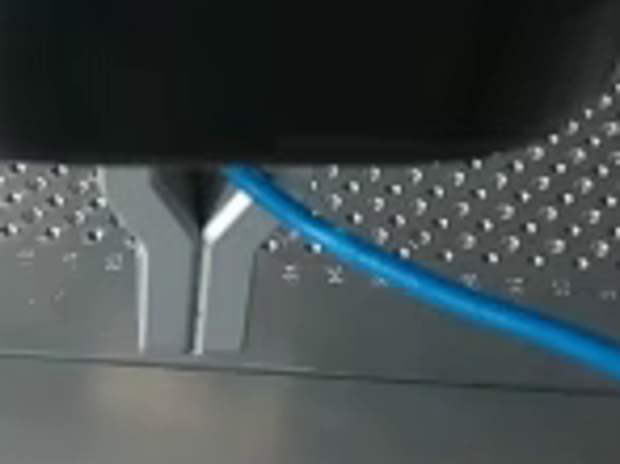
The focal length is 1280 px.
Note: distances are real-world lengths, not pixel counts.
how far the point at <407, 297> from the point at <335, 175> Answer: approximately 80 mm
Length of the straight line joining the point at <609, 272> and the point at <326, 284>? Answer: approximately 129 mm
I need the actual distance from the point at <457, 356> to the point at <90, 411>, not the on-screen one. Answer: approximately 159 mm
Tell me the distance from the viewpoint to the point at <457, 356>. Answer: approximately 563 mm
